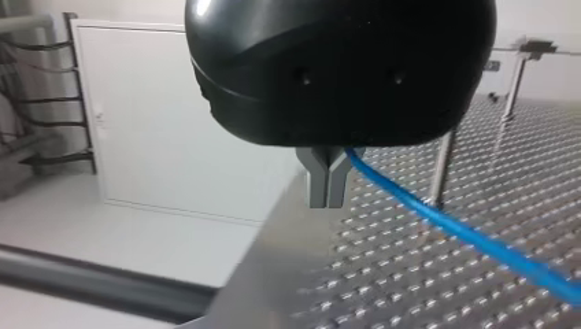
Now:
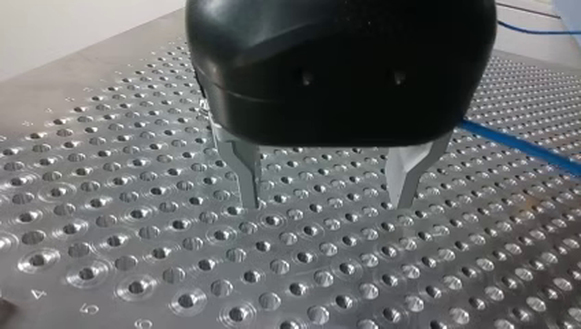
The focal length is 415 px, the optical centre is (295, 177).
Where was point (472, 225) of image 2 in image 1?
out of view
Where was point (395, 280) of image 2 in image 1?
out of view
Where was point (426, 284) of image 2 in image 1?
out of view
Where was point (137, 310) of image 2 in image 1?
out of view
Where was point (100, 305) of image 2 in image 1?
out of view
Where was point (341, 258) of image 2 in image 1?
out of view
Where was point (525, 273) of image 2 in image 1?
out of view
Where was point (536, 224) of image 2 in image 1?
out of view
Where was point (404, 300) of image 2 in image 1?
out of view
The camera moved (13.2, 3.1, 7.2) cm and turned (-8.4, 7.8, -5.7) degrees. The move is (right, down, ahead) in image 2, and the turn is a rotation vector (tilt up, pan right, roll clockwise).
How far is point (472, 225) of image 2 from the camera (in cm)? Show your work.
Match in image 1: out of view, so can't triangulate
Depth by eye ≈ 24.2 cm
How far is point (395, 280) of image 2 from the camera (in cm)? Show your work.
Match in image 1: out of view, so can't triangulate
Depth by eye ≈ 19.3 cm
